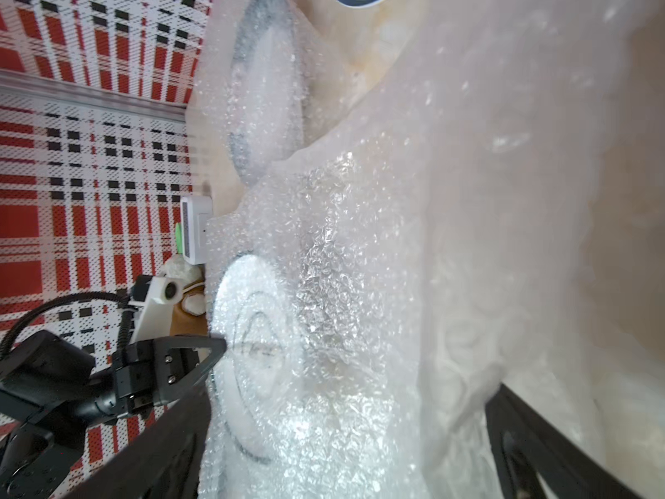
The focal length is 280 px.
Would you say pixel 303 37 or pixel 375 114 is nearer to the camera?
pixel 375 114

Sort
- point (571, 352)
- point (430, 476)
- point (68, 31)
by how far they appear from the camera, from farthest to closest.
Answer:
point (68, 31) → point (430, 476) → point (571, 352)

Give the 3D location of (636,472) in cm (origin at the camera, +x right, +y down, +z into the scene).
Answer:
(12.1, 8.3, 10.9)

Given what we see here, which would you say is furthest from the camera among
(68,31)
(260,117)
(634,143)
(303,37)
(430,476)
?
(68,31)

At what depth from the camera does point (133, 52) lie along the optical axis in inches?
24.62

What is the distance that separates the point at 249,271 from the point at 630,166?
31.5 centimetres

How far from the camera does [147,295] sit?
0.343 meters

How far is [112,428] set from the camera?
683 millimetres

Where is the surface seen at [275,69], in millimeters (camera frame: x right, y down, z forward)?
(-62, -186, 309)

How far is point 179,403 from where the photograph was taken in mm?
87

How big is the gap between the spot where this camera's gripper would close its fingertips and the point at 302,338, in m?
0.155

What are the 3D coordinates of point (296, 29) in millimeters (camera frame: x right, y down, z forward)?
(-33, -194, 262)

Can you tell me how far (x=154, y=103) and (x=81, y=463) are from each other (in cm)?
83.9

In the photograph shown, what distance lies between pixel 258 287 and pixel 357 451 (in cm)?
17.7

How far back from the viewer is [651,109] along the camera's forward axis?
9.8 centimetres

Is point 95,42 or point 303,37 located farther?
point 95,42

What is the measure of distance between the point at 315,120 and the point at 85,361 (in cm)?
36.5

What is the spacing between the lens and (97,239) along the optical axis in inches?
27.67

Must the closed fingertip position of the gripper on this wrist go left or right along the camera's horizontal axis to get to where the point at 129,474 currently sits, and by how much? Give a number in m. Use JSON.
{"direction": "left", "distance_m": 0.051}

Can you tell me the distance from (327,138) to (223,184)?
35.8cm

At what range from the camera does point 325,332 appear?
0.739 feet

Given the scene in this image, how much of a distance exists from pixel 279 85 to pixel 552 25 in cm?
25.1

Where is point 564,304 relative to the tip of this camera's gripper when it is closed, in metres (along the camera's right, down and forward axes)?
(0.101, -0.026, 0.027)

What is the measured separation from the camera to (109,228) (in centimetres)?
71.9

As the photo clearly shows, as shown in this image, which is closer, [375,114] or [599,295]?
[599,295]

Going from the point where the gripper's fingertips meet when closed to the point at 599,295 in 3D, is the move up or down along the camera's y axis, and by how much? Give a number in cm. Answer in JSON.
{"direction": "up", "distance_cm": 3.1}

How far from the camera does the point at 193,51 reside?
2.114ft
